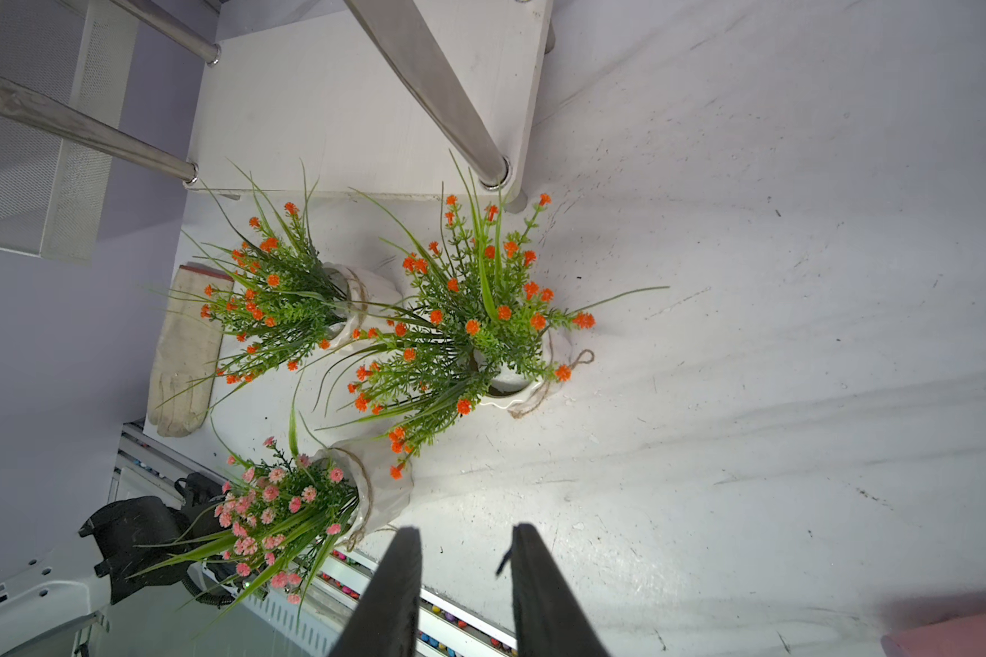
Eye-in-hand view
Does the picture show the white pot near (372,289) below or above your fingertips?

In the picture, the white pot near (372,289) is above the fingertips.

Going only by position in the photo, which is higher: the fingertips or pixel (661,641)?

The fingertips are higher in the photo.

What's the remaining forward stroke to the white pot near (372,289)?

The white pot near (372,289) is 30.3 centimeters ahead.

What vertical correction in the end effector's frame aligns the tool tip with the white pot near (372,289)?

You'd move 5.1 centimeters down.

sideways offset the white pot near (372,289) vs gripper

About 9.5 centimeters left, I think.

